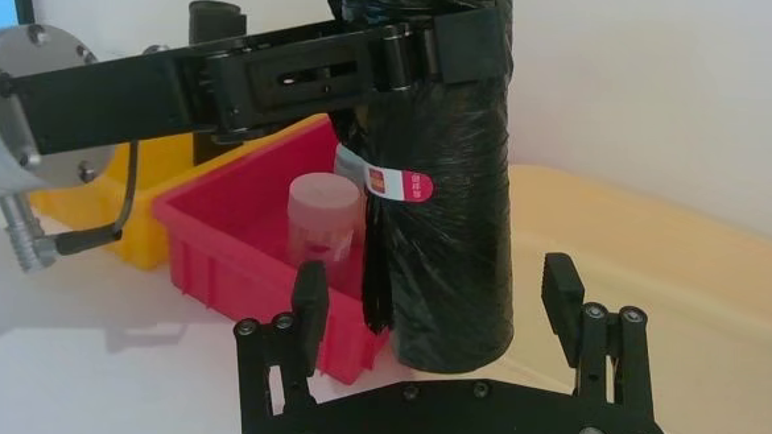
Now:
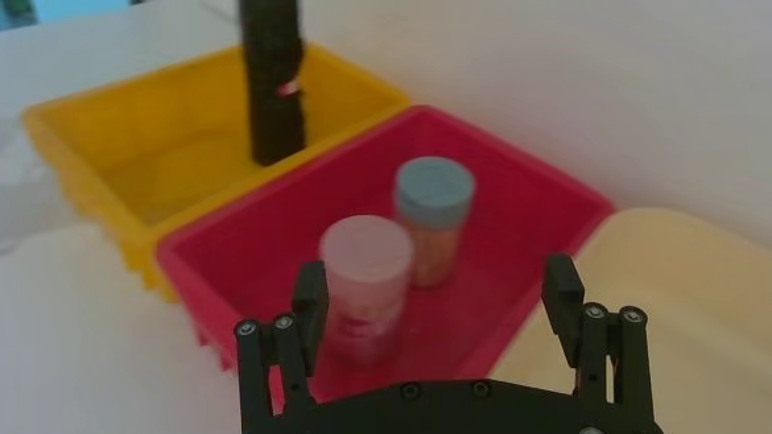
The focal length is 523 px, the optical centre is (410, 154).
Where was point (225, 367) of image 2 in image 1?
[209, 305]
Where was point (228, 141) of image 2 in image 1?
[169, 155]
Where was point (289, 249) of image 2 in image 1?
[246, 222]
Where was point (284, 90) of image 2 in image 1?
hidden
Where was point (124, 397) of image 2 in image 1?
[125, 334]
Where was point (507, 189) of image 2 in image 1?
hidden
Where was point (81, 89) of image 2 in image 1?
hidden
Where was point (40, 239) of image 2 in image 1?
[6, 233]
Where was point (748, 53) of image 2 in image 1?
[570, 51]
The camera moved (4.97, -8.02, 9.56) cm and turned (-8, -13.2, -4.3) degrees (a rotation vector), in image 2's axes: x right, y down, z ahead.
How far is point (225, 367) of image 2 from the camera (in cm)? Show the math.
Same point in image 1: (209, 305)
Lens distortion: small
With the camera's turn undone = (209, 305) rotated by (8, 13.2, 4.3) degrees = (335, 212)
Shift in y = 212 - 367 = -155 px
Pixels from centre = 212 - 154 = 58 px
Depth = (focal length * move down - pixels from centre * move ahead) / shift = (523 * (-8.02) - 58 * 9.56) / (-155) = (-4194.46 - 554.48) / (-155) = -4748.94 / (-155) = 30.6 cm
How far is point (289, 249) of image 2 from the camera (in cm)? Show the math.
Same point in image 1: (246, 222)
Lens distortion: small
With the camera's turn undone = (246, 222) rotated by (8, 13.2, 4.3) degrees = (371, 140)
Shift in y = 140 - 249 = -109 px
Pixels from centre = 140 - 154 = -14 px
Depth = (focal length * move down - pixels from centre * move ahead) / shift = (523 * (-8.02) - (-14) * 9.56) / (-109) = (-4194.46 - (-133.84)) / (-109) = -4060.62 / (-109) = 37.3 cm
